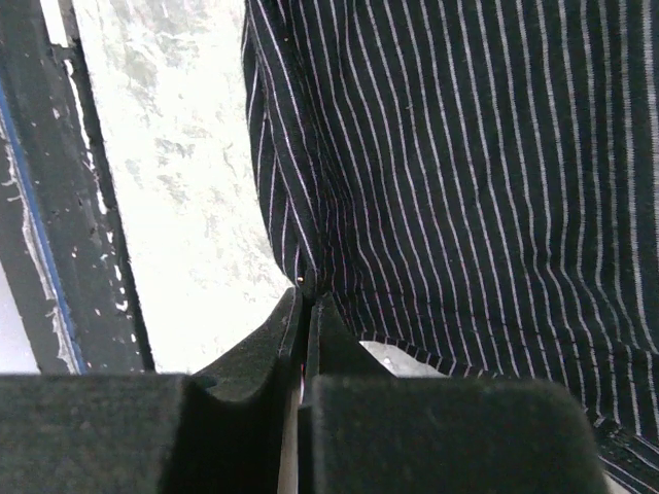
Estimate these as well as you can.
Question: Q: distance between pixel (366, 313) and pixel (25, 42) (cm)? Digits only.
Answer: 21.2

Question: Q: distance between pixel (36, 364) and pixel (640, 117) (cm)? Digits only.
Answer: 38.9

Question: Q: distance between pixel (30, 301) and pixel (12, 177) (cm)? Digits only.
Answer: 9.0

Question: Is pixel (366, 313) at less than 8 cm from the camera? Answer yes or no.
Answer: no

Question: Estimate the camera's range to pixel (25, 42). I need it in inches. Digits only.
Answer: 8.6

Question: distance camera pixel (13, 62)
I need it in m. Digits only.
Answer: 0.225

